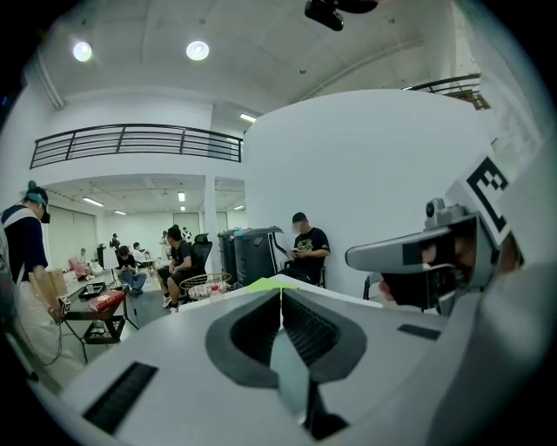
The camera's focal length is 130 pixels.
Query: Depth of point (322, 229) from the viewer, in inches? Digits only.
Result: 62.2
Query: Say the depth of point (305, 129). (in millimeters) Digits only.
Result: 1660
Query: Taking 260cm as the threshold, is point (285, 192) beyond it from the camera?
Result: no
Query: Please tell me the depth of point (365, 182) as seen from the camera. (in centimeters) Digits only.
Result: 116.6
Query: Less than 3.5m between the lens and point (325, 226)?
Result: yes
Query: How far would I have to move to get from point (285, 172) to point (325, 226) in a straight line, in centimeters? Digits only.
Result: 108.0
